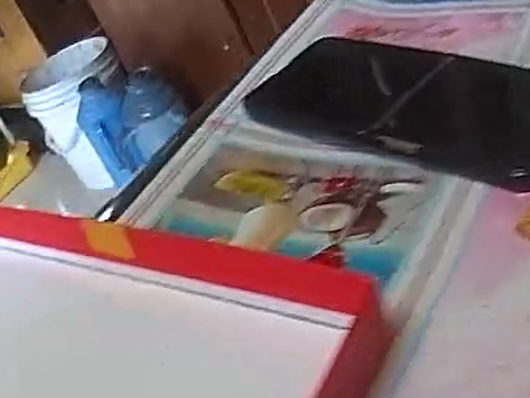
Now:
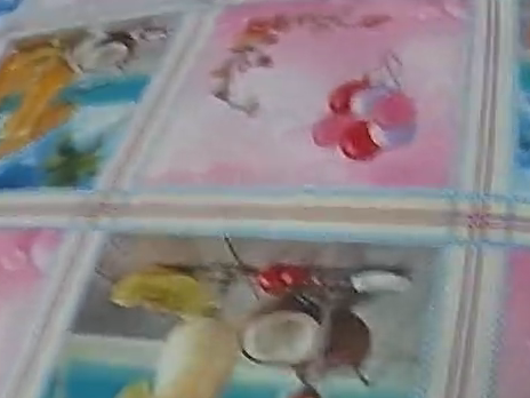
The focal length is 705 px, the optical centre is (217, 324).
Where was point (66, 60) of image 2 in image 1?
out of view
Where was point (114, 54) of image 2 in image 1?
out of view
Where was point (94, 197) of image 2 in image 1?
out of view
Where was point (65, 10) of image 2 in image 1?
out of view
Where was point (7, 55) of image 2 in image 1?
out of view
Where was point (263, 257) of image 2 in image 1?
out of view
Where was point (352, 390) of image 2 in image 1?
out of view
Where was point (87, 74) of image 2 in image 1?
out of view
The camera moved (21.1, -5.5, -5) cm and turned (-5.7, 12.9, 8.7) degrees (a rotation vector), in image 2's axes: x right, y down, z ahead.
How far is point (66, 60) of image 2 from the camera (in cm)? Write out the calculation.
Match in image 1: out of view, so can't triangulate
Estimated depth ≈ 35.5 cm
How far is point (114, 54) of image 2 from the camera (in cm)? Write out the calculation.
Match in image 1: out of view, so can't triangulate
Estimated depth ≈ 34.1 cm
